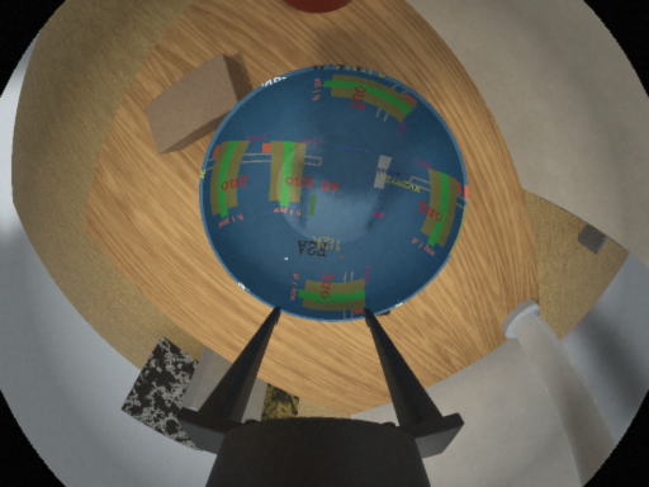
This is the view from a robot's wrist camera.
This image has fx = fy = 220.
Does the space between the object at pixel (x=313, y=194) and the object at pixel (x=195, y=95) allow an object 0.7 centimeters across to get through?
Yes.
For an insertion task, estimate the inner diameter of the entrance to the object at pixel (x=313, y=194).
19.3 centimeters.
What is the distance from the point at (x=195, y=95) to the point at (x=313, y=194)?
14.4 centimeters.
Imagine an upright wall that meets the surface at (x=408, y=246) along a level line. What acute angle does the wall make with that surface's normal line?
55°.
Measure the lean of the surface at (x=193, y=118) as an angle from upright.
90°.
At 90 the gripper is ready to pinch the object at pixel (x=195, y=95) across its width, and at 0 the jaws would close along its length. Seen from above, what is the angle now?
18°.
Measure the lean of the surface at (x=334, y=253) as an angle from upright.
54°.
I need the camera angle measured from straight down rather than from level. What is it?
28°.
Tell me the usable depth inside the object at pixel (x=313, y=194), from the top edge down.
6.9 centimeters.
